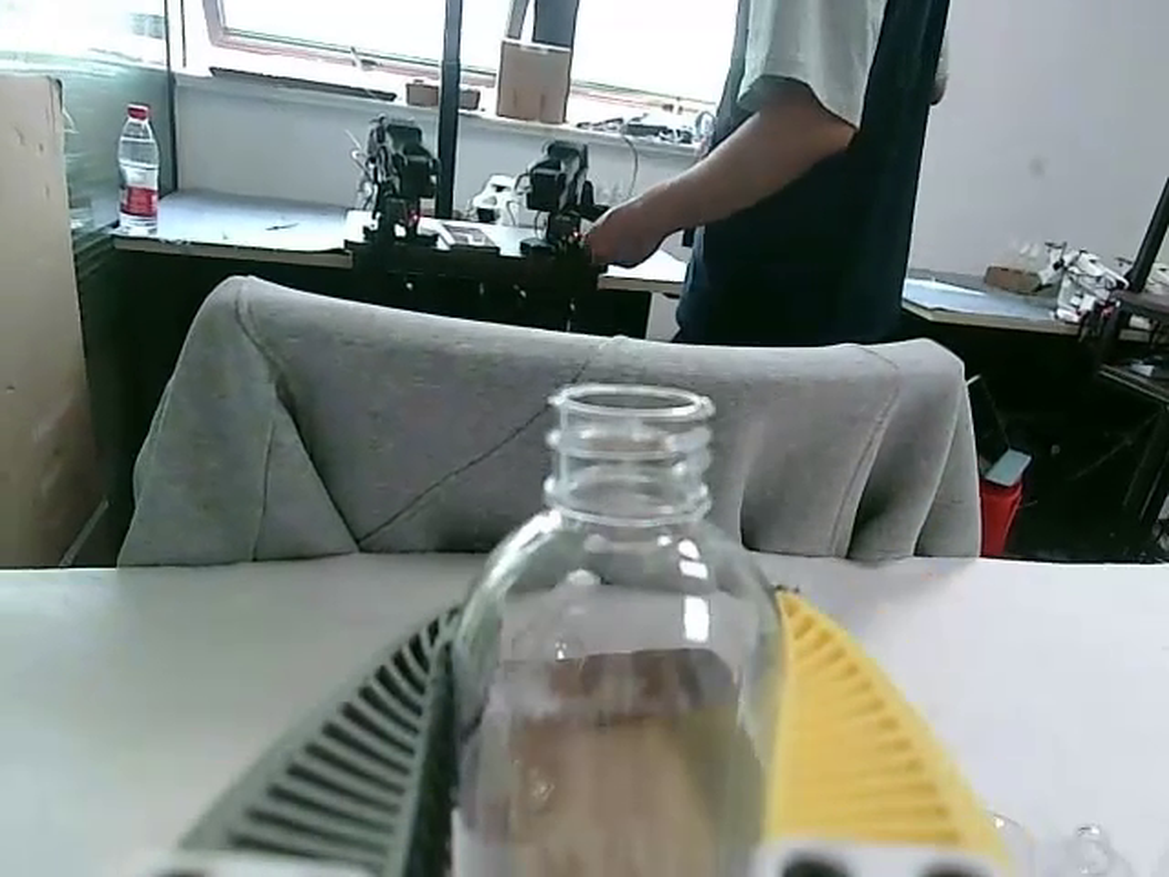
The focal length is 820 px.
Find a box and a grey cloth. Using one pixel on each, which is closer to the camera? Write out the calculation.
Box: at (534, 81), depth ≈ 243.2 cm
Grey cloth: at (322, 428), depth ≈ 49.3 cm
Depths: 49.3 < 243.2
Closer: grey cloth
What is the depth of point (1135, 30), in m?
2.624
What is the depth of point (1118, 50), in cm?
264.6
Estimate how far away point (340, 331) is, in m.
0.467
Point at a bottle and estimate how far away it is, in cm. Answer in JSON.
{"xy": [136, 147], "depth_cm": 176.3}
